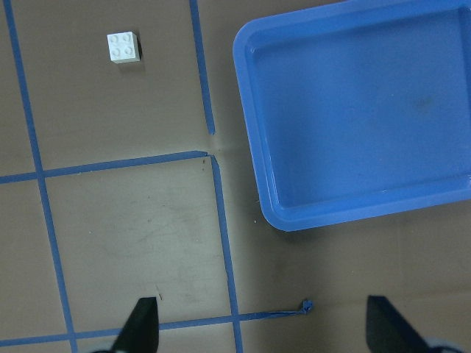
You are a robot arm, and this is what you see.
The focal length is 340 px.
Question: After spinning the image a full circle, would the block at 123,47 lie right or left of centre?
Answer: left

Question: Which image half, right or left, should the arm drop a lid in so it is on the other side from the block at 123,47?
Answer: right

